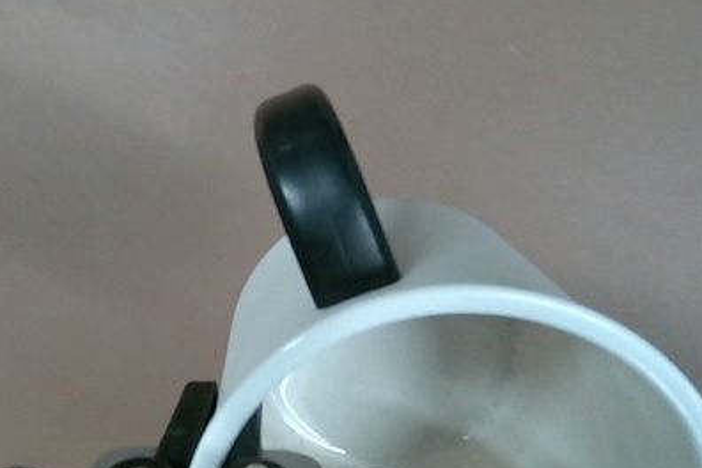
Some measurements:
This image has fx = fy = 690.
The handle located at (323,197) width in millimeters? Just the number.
15

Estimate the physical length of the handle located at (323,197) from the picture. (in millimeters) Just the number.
38

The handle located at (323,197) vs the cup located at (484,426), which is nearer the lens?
handle

